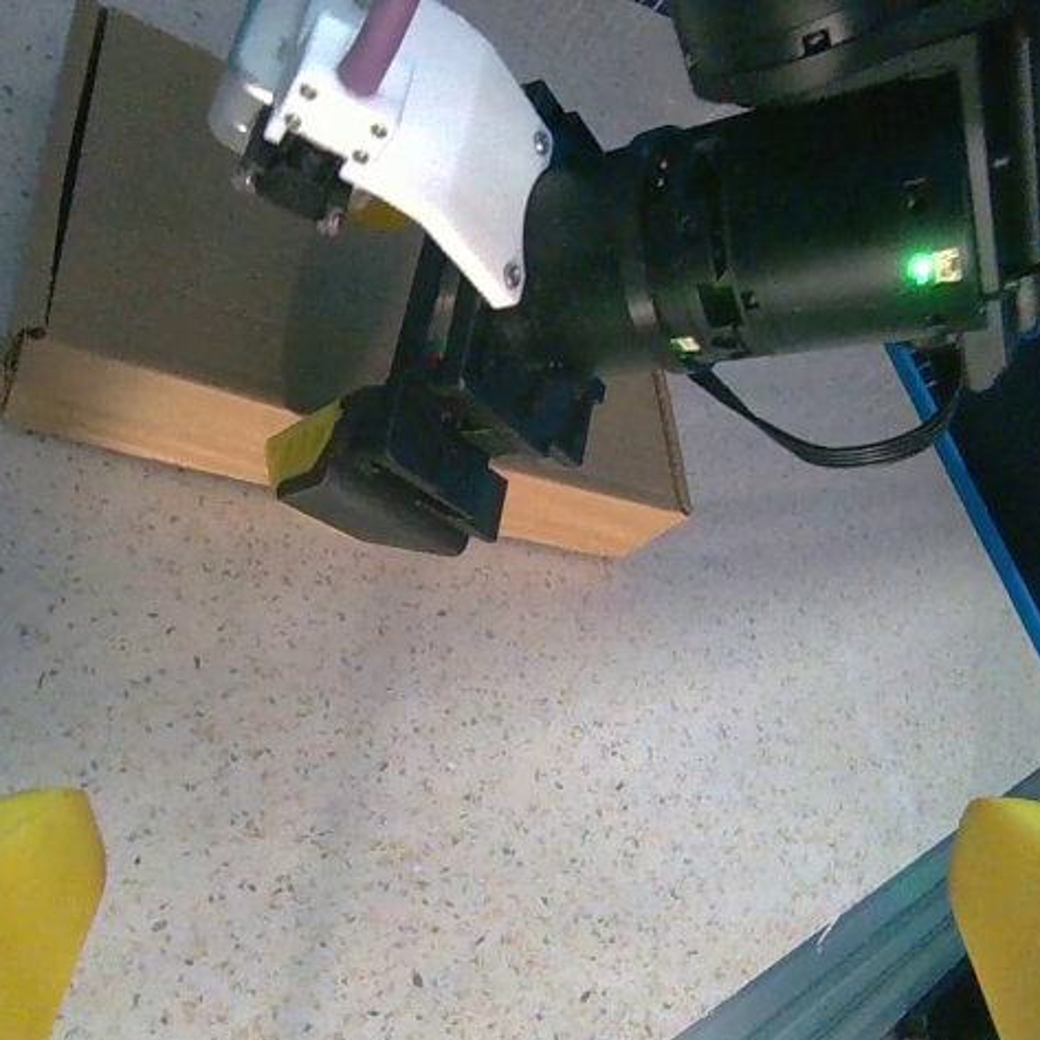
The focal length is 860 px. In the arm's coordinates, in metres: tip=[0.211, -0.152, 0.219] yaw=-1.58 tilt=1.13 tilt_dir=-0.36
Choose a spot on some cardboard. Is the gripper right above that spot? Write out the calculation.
Cardboard: pixel (185, 317)
Going straight down, the gripper lands at: (87, 957)
Error right in the picture ≈ -0.028 m (as if seen from straight overhead; perspective puts the point's pixel right of the landing spot)
Error up in the picture ≈ 0.187 m
Picture right, in the arm's axes = (cos(yaw), sin(yaw)) = (cos(-1.58), sin(-1.58)) = (-0.009, -1.000)
Picture up, in the arm's axes = (-sin(yaw), cos(yaw)) = (1.000, -0.009)
Move = error right × picture right + error up × picture up = -0.028 × (-0.009, -1.000) + 0.187 × (1.000, -0.009) = (0.187, 0.026) m
Target = tip + move = (0.211, -0.152) + (0.187, 0.026) = (0.398, -0.126) m
Distance to move = √(0.187² + 0.026²) = 0.189 m
Lined up (within 0.02 m)? 0.189 ≥ 0.02, so no
